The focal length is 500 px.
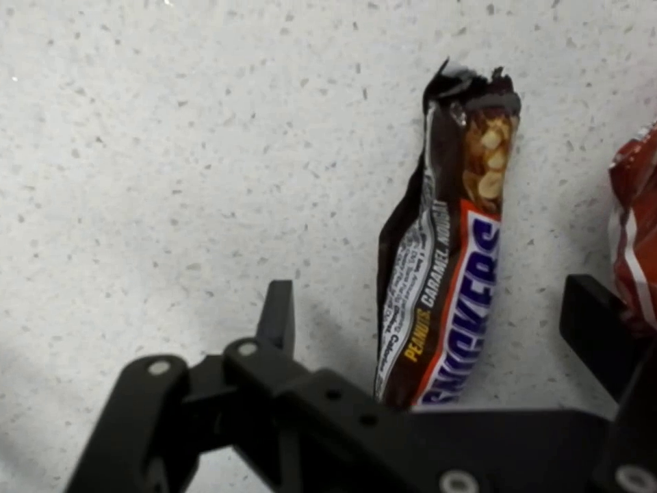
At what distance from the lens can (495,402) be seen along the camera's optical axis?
201mm

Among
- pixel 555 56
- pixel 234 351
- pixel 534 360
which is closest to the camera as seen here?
pixel 234 351

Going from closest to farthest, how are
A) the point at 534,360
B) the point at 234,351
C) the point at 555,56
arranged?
the point at 234,351 → the point at 555,56 → the point at 534,360

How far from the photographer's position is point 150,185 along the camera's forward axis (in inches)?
7.04

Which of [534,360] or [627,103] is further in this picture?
[534,360]

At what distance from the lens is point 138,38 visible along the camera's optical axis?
162mm

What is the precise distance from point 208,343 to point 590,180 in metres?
0.153

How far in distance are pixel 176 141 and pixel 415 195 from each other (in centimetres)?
8.4

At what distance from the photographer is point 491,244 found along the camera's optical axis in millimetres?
144

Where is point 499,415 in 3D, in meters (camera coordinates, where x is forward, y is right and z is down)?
(0.092, 0.031, 0.031)

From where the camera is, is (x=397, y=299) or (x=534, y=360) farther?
(x=534, y=360)

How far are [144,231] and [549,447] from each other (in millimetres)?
151

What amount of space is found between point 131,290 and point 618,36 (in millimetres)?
190

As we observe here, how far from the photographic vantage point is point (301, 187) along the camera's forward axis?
0.176 meters

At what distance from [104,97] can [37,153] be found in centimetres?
3.3

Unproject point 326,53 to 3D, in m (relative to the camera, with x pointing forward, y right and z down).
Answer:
(0.161, -0.001, -0.062)

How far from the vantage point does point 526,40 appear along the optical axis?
0.512 feet

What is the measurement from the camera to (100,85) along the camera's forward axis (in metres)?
0.168

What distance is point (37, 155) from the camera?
177 mm

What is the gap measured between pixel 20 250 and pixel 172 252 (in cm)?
5.8

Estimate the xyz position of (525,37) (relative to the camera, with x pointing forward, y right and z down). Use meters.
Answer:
(0.156, 0.062, -0.066)

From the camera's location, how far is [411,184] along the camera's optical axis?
164mm

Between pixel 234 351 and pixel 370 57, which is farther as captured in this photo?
pixel 370 57
